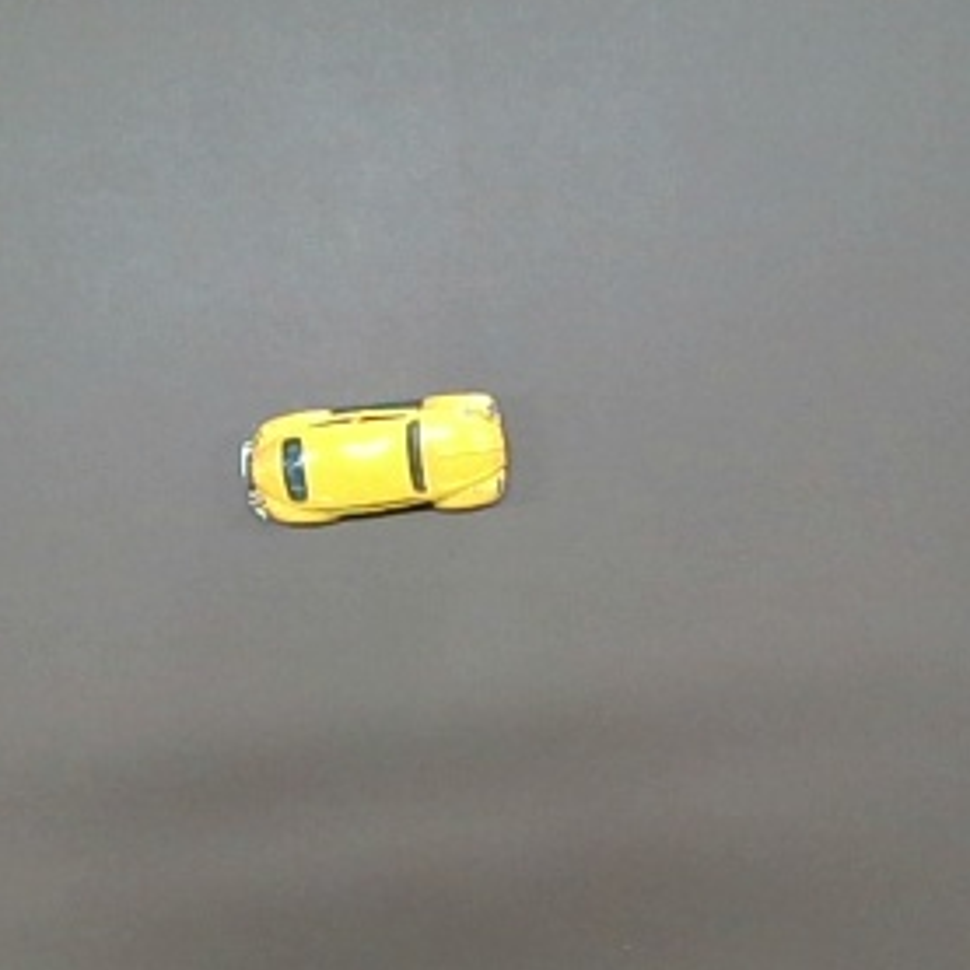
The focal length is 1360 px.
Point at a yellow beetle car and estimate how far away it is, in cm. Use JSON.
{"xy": [404, 453], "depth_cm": 55.5}
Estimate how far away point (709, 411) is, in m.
0.58
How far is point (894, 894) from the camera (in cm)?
61.2
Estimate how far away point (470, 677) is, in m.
0.60
